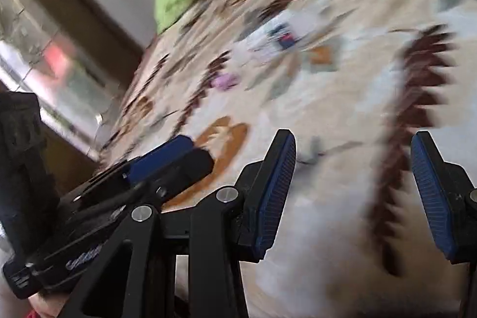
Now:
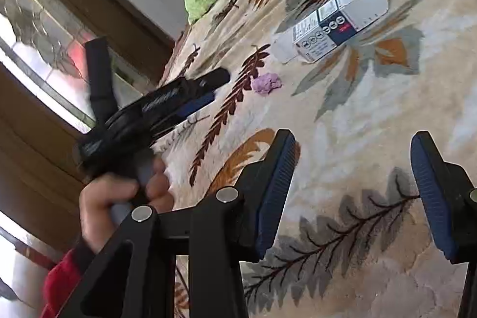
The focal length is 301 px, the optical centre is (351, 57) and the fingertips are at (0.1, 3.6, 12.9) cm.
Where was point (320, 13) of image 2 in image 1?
[271, 25]
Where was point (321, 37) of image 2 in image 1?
[269, 44]
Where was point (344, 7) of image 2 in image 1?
[290, 20]
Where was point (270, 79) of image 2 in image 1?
[228, 78]
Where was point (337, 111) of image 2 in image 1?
[278, 99]
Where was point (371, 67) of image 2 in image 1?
[305, 67]
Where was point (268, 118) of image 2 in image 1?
[226, 108]
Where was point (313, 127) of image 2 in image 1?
[260, 112]
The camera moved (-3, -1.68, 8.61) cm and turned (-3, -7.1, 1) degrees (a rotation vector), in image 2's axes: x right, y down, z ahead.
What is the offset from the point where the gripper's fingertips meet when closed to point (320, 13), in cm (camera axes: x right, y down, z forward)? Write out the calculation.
Match in image 1: (271, 25)
Lens distortion: too large to triangulate
Depth ~ 34.1 cm
Right of the camera = (x - centre x) * depth / focal length = (320 - 351) * 34.1 / 301 = -3.5 cm
Down from the camera = (y - centre y) * depth / focal length = (13 - 57) * 34.1 / 301 = -5.0 cm
From the fingertips = (right, down, depth) - fingertips = (-3.5, -5.0, 34.1) - (0.1, 3.6, 12.9) = (-3.6, -8.6, 21.2) cm
Is that point where the fingertips would close? no
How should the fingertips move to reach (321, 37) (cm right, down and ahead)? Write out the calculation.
Match in image 1: (269, 44)
Lens distortion: too large to triangulate
Depth ~ 33.5 cm
Right of the camera = (x - centre x) * depth / focal length = (321 - 351) * 33.5 / 301 = -3.3 cm
Down from the camera = (y - centre y) * depth / focal length = (37 - 57) * 33.5 / 301 = -2.2 cm
From the fingertips = (right, down, depth) - fingertips = (-3.3, -2.2, 33.5) - (0.1, 3.6, 12.9) = (-3.4, -5.8, 20.6) cm
Is that point where the fingertips would close? no
